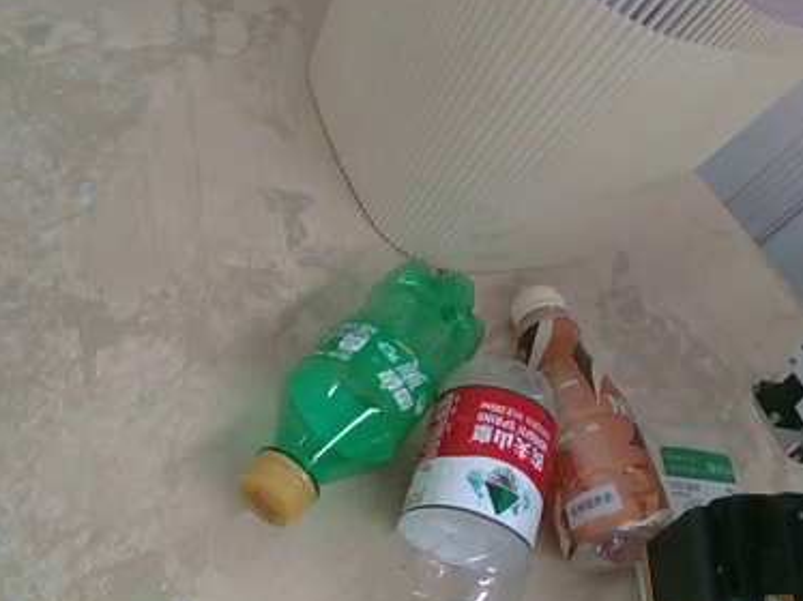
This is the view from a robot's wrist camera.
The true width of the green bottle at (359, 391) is 5.8 cm.
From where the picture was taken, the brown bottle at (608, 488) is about 39.9 cm away.
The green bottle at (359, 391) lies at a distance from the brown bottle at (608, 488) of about 13.0 cm.
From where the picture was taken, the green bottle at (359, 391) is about 37.0 cm away.
